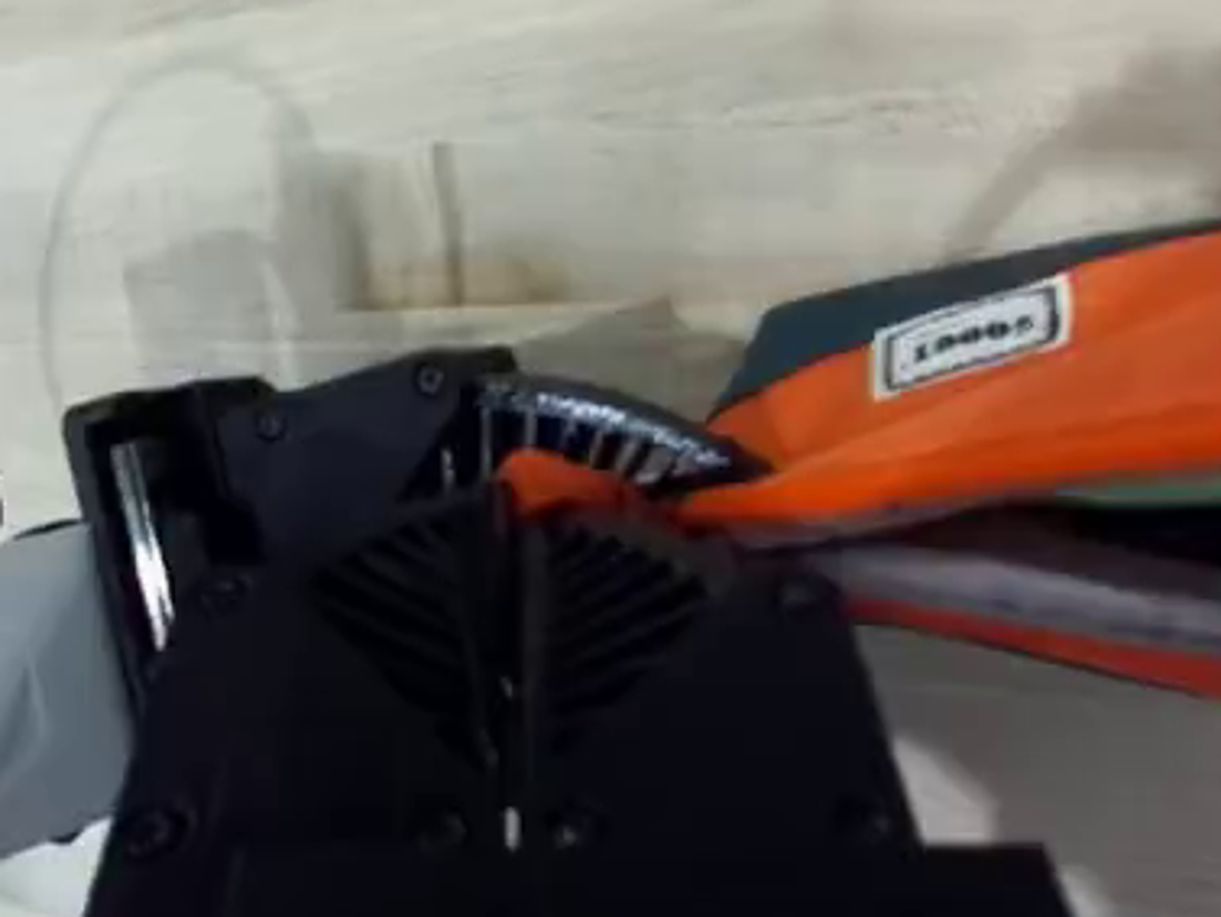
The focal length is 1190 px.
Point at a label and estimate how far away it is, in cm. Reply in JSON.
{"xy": [973, 335], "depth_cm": 21.7}
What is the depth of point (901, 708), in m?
0.28
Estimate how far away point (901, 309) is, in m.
0.25
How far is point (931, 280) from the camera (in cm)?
25.7
